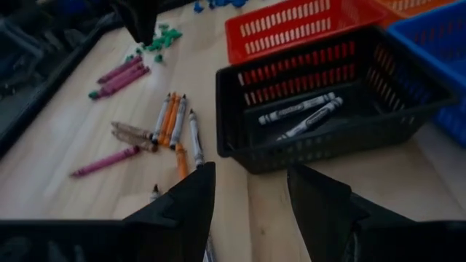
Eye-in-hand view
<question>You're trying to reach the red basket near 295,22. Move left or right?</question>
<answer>Easy: right.</answer>
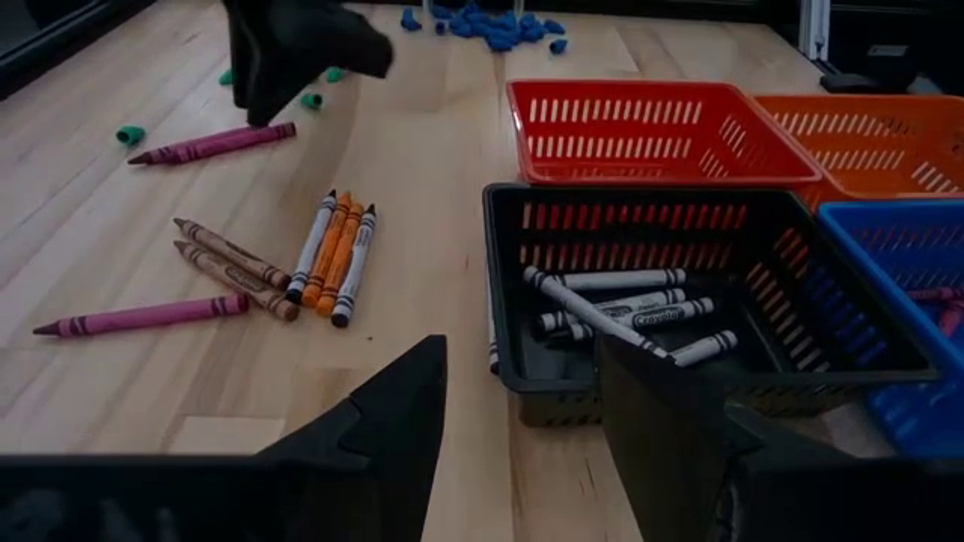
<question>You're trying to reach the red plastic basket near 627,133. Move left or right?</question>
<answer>Easy: right.</answer>
